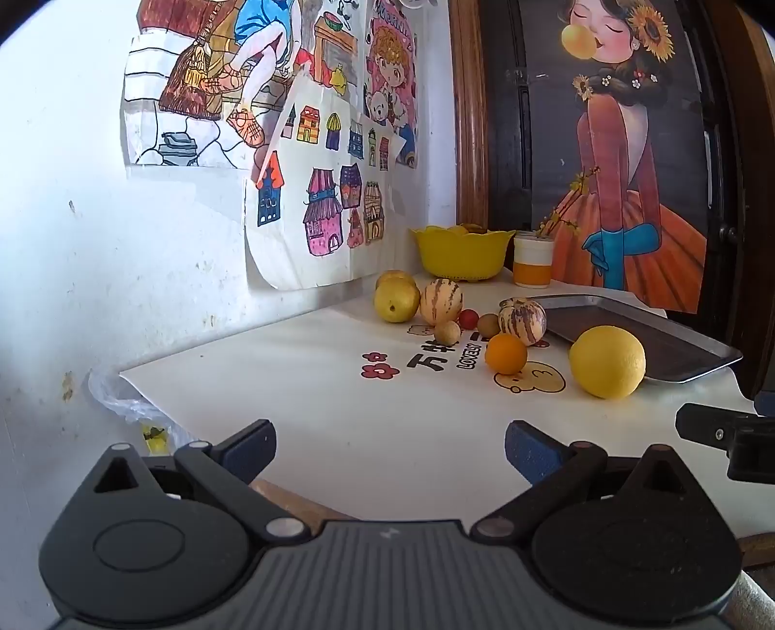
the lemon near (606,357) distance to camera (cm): 22.0
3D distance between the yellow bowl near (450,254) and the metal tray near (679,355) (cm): 43.9
